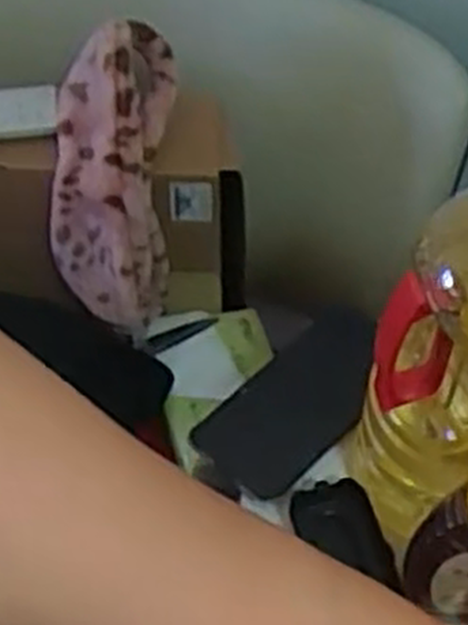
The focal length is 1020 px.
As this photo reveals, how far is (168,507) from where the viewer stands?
34.9cm

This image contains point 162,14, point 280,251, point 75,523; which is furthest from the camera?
point 280,251

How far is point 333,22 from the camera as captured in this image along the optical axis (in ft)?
2.658

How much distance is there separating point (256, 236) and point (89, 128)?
22.8 centimetres

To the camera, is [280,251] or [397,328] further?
[280,251]

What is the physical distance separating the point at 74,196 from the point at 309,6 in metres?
0.241

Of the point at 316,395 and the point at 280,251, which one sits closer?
the point at 316,395

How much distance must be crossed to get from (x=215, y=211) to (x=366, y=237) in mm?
163

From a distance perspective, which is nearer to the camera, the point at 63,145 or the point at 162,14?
the point at 63,145

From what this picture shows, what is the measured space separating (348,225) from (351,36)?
16.5 centimetres

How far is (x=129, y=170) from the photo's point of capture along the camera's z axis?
739 mm

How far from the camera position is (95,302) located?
31.54 inches

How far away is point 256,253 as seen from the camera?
36.93 inches

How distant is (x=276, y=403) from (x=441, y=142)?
0.930 ft

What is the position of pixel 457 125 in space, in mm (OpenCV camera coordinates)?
(177, -147, 815)

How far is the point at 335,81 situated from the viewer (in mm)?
828

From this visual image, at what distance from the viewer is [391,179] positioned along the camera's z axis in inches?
33.89

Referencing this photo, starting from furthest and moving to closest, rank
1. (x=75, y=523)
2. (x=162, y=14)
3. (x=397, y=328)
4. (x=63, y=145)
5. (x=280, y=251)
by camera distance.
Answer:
(x=280, y=251)
(x=162, y=14)
(x=63, y=145)
(x=397, y=328)
(x=75, y=523)

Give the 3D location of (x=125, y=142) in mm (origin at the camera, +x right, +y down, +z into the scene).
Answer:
(-75, -118, 736)

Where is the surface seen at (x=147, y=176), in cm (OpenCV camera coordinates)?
(-6.1, -9.7, 75.1)

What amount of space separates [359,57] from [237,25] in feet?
0.331

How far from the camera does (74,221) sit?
76.6cm

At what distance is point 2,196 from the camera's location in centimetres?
78.4
